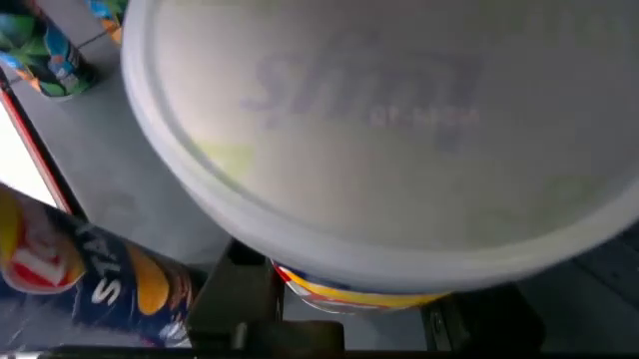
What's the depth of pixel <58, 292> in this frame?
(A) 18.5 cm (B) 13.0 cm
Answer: B
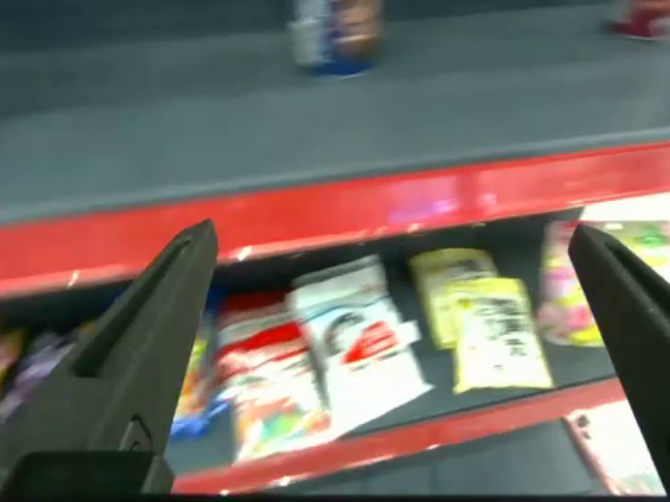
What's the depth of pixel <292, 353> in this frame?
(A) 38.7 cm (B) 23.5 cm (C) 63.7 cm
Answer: C
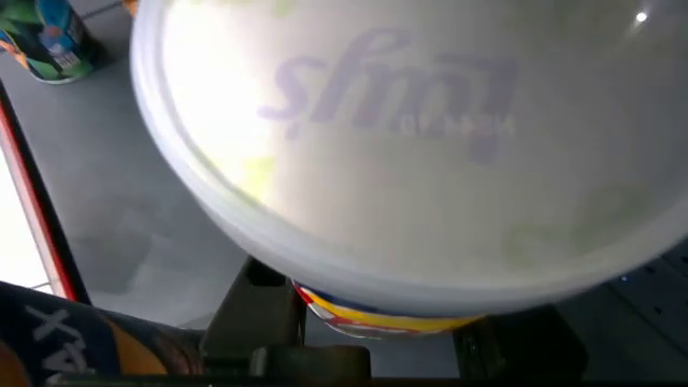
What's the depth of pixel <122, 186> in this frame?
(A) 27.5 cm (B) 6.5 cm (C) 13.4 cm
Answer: A
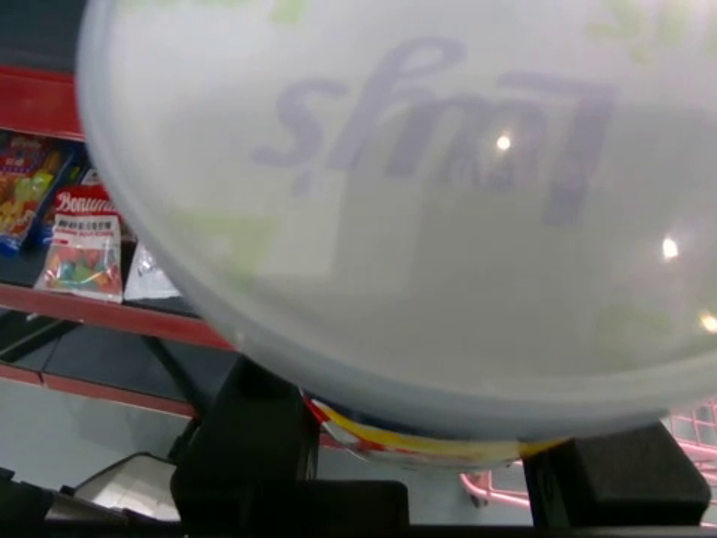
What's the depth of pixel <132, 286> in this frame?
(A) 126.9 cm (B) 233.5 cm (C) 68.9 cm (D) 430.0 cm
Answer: C
